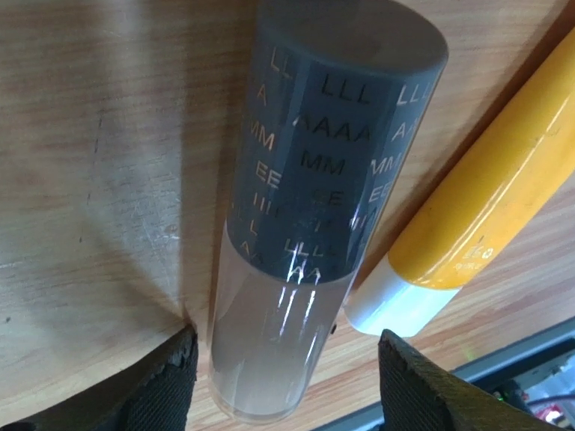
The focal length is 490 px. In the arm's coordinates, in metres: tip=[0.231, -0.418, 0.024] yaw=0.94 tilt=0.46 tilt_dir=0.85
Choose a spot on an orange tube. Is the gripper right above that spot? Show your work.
Orange tube: pixel (522, 146)
Where the gripper would land: (285, 336)
Error right in the image ≈ 0.066 m
Error up in the image ≈ 0.052 m
Image right, in the arm's axes = (cos(yaw), sin(yaw)) = (cos(0.94), sin(0.94)) = (0.590, 0.808)
Image up, in the arm's axes = (-sin(yaw), cos(yaw)) = (-0.808, 0.590)
Move = error right × image right + error up × image up = 0.066 × (0.590, 0.808) + 0.052 × (-0.808, 0.590) = (-0.003, 0.084) m
Target = tip + move = (0.231, -0.418) + (-0.003, 0.084) = (0.228, -0.334) m
Distance to move = √((-0.003)² + 0.084²) = 0.084 m
Lined up (within 0.02 m)? 0.084 ≥ 0.02, so no
